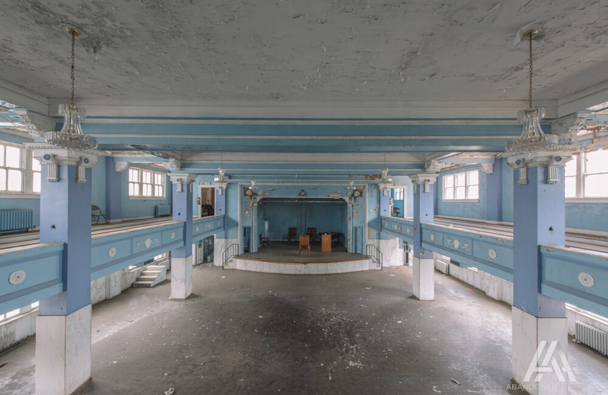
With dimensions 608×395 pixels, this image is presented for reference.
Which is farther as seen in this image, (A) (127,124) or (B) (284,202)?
(B) (284,202)

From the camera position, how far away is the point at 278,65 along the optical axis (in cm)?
278

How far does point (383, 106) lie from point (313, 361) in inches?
208

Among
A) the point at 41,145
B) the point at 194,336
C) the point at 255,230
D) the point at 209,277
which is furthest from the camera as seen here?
the point at 255,230

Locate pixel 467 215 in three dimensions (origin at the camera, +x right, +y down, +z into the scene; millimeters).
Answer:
(7239, 792, 10430)

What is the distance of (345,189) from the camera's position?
1321 centimetres

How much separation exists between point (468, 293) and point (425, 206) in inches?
161

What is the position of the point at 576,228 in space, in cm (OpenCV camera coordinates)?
(704, 79, 610)

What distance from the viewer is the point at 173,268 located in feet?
27.6

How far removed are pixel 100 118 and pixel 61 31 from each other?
2.21 m

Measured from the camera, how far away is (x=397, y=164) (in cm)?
810

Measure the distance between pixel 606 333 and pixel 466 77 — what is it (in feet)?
23.3

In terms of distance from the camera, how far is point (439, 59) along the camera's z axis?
104 inches

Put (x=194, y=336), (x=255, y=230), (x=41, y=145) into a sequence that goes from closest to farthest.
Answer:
(x=41, y=145) < (x=194, y=336) < (x=255, y=230)

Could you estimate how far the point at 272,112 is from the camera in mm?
3936

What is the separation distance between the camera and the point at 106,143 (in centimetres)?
462

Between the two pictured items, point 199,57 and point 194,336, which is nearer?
point 199,57

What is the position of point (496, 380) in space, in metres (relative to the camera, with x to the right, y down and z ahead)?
(3.69, 3.51, 4.53)

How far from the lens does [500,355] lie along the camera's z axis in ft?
17.4

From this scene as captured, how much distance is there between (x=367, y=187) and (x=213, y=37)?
38.0ft

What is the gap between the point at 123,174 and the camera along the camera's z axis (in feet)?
31.4

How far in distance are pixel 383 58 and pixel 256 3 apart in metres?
1.45

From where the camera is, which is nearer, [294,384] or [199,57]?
[199,57]
